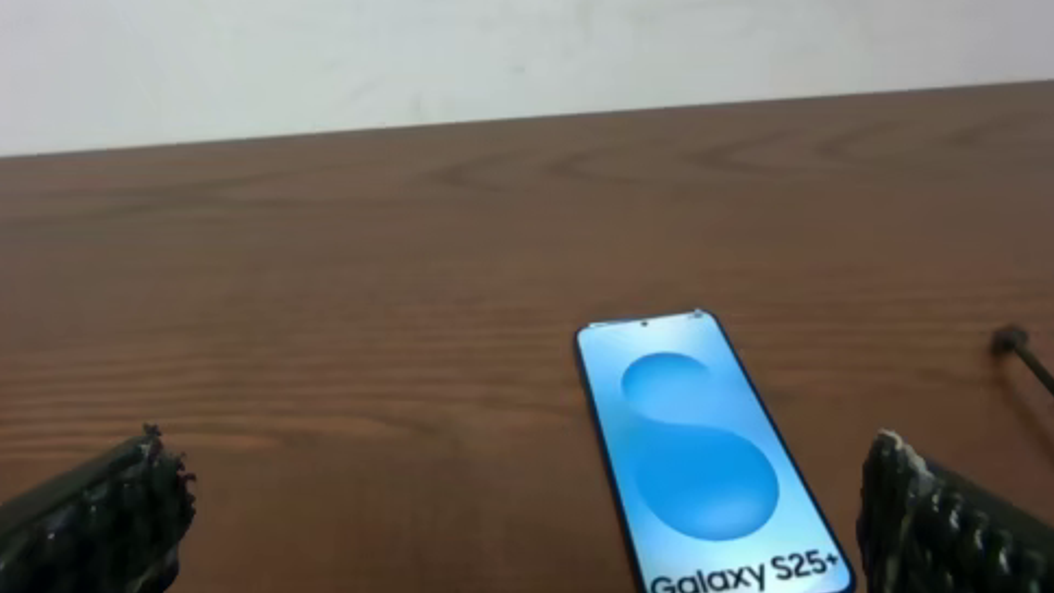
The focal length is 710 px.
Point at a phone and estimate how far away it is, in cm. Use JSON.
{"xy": [739, 559], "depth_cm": 25.5}
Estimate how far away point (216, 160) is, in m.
0.59
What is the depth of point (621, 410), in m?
0.32
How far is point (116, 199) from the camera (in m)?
0.54
